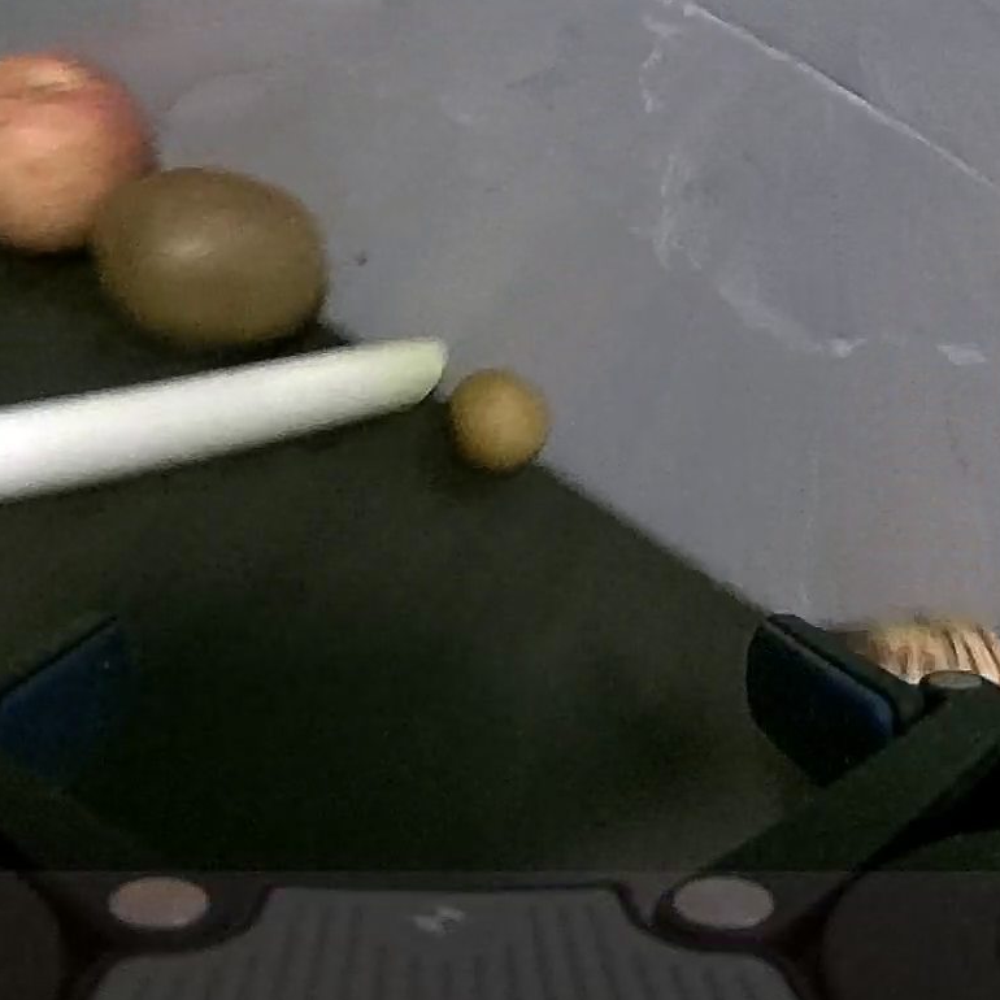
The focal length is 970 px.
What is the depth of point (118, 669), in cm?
13.2
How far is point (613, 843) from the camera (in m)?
0.21
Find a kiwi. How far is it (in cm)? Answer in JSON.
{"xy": [211, 260], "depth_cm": 25.9}
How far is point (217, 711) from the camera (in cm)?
21.1
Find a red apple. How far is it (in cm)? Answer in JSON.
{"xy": [38, 137], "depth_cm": 26.6}
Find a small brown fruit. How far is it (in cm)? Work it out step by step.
Position in the image: (499, 412)
Edge pixels: (499, 369), (499, 472)
Apparent size = 472 - 369 = 103 px
Physical size ≈ 3.0 cm
Depth = focal length · physical size / apparent size = 970 · 3.0 / 103 = 28.3 cm
